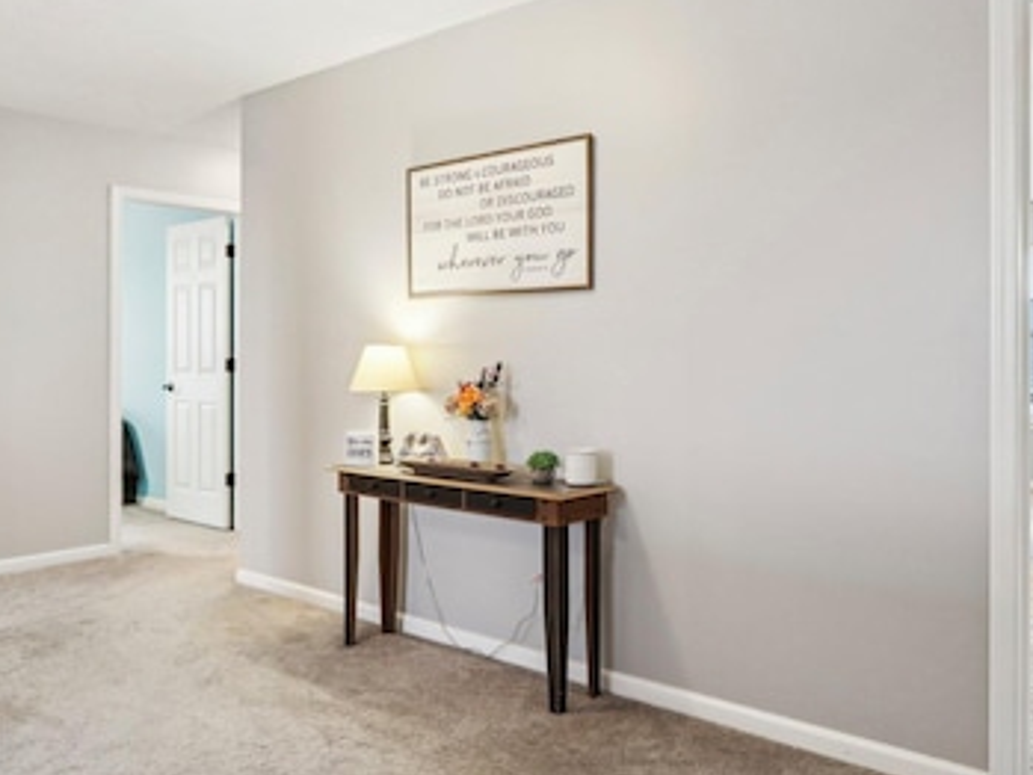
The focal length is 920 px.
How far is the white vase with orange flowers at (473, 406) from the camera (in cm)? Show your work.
Edge pixels: (486, 365), (483, 463)
Actual size ≈ 36.9 cm
Apparent size = √((486 − 483)² + (463 − 365)²) = 98 px
Depth = focal length × actual size / apparent size = 920 × 36.9 / 98 = 346.4 cm
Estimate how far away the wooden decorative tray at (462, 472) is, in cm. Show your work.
Edge pixels: (398, 464), (510, 475)
Actual size ≈ 41.1 cm
Apparent size = √((510 − 398)² + (475 − 464)²) = 113 px
Depth = focal length × actual size / apparent size = 920 × 41.1 / 113 = 334.6 cm
